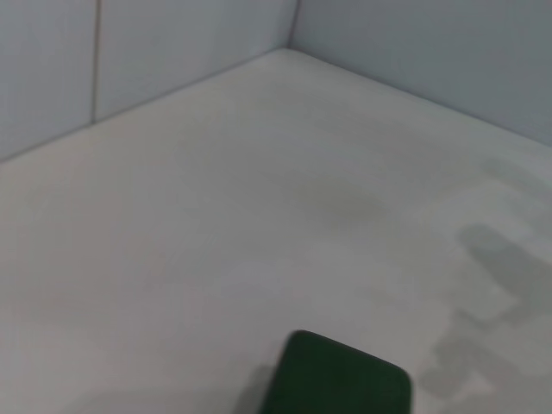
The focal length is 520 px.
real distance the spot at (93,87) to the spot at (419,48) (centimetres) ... 41.4
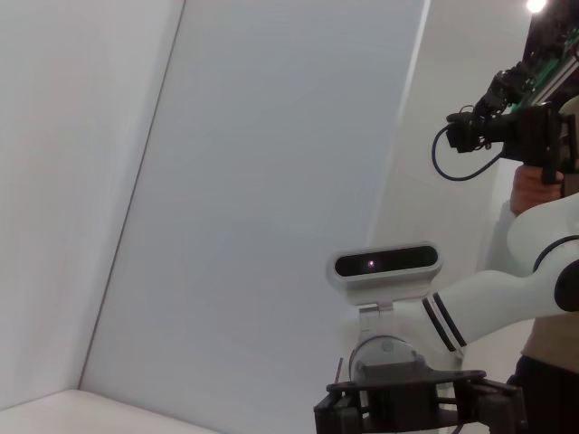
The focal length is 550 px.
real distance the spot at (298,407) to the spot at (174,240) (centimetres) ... 31.8
